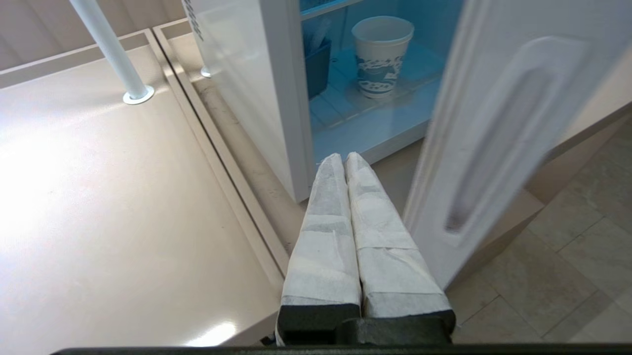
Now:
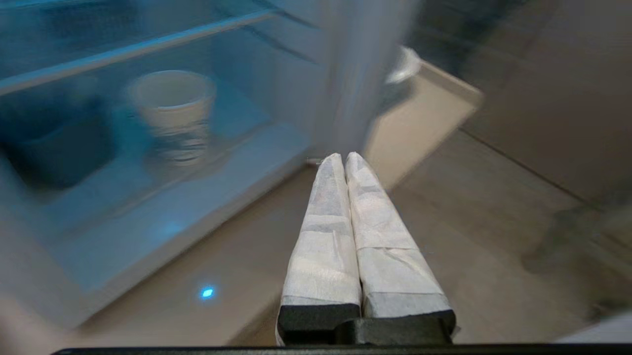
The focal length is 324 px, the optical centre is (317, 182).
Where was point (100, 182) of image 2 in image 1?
[317, 105]
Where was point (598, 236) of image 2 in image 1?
out of view
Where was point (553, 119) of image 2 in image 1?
out of view
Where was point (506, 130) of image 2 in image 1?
out of view
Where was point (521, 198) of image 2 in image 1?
out of view
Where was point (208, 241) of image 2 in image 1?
[391, 161]
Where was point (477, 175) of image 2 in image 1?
out of view
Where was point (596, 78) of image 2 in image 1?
out of view
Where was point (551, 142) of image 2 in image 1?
out of view
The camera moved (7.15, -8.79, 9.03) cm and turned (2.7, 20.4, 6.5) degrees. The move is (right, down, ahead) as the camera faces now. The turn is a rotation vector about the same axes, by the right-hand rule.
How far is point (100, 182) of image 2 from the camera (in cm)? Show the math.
Match in image 1: (317, 105)
Lens distortion: small
Without the rotation = (317, 105) rotated by (-2.7, -20.4, -6.5) degrees = (189, 124)
Parallax in x = 189 - 100 = 89 px
Pixels from centre = 189 - 317 = -128 px
Depth = (focal length × move right - pixels from centre × move ahead) / parallax = (324 × 7.15 - (-128) × 9.03) / 89 = (2316.6 - (-1155.84)) / 89 = 3472.44 / 89 = 39.0 cm
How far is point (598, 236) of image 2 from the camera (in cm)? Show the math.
Match in image 1: out of view, so can't triangulate
Depth ≈ 157.4 cm
